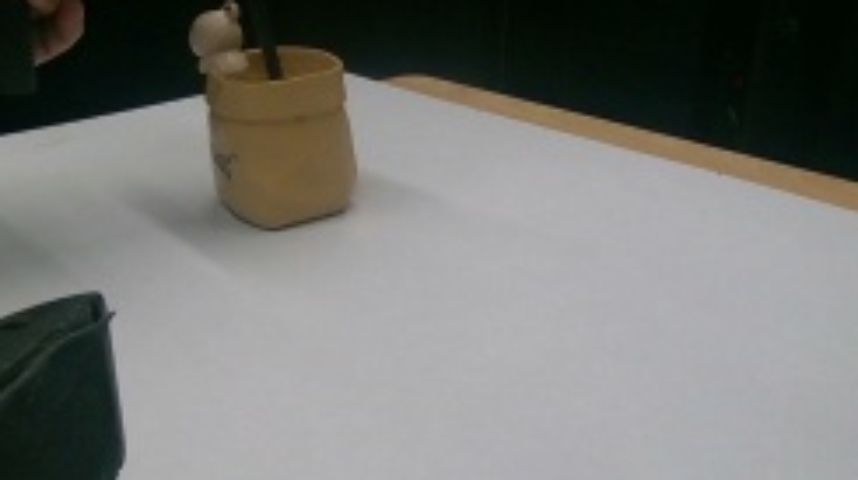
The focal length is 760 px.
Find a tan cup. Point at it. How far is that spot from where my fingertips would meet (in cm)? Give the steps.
Where the fingertips would meet: at (479, 310), depth ≈ 11.2 cm
Tan cup: at (278, 117), depth ≈ 36.4 cm
Forward = object depth - fingertip depth = 36.4 - 11.2 = 25.2 cm
Right of the fingertips ≈ -7.6 cm
Down from the fingertips ≈ -7.8 cm
Distance = √(forward² + right² + down²) = √(25.2² + (-7.6)² + (-7.8)²) = 27.5 cm
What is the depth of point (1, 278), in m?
0.350
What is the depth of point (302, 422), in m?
0.255
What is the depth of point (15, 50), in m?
0.347
